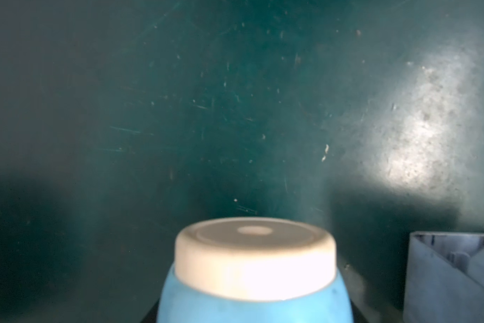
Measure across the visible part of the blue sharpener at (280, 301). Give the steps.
Physical size ≈ 5.5 cm
Endpoints: (159, 301), (349, 301)
Apparent size = 349 − 159 = 190 px
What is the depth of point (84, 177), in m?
0.132
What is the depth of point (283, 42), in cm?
12.3
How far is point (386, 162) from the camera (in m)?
0.127
